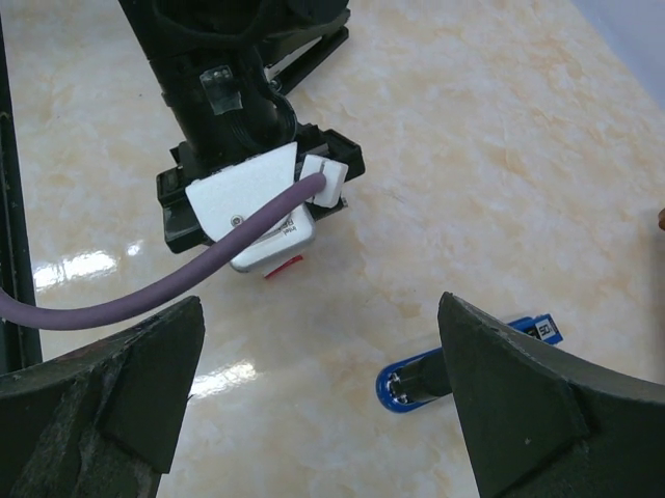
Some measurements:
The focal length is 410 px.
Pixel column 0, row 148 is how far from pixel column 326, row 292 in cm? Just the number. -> 31.4
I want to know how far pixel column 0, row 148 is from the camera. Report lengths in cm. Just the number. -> 35.5
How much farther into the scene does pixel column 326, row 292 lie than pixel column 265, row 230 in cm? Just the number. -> 18.5
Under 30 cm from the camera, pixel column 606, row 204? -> Nope
